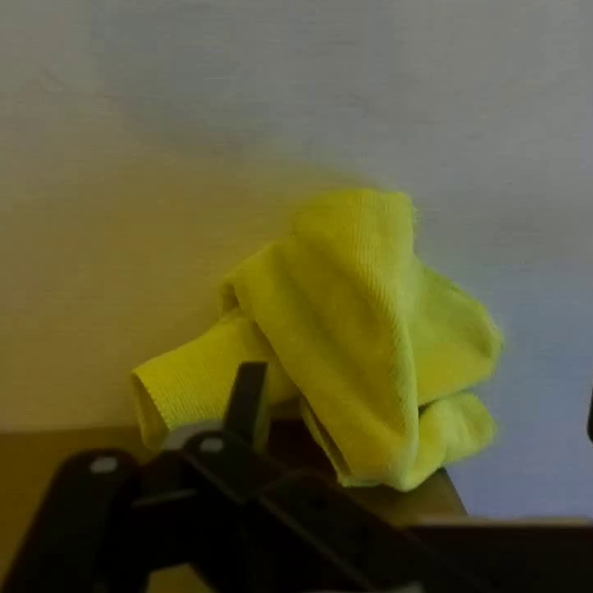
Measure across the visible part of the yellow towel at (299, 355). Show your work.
Actual size ≈ 12.9 cm
Opposite edges: (239, 266), (388, 485)
Size in pixels = sqrt((388 - 239)^2 + (485 - 266)^2) = 265 px
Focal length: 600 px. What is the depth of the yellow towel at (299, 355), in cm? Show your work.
Depth = focal length * actual size / size in pixels = 600 * 12.9 / 265 = 29.2 cm
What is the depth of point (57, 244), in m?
0.322
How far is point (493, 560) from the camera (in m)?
0.088
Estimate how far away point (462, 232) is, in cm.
34.5
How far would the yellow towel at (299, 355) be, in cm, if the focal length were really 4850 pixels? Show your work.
Depth = focal length * actual size / size in pixels = 4850 * 12.9 / 265 = 236.1 cm
